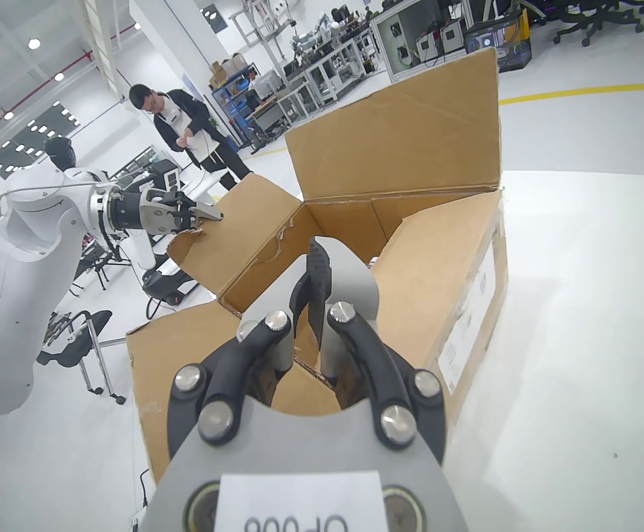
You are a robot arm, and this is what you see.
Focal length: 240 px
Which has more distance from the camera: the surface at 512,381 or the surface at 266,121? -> surface at 266,121
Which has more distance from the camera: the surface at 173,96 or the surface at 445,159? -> surface at 173,96
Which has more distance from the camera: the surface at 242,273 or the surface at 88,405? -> surface at 88,405
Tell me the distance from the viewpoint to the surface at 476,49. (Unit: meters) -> 2.06
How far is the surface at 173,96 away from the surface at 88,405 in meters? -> 2.71
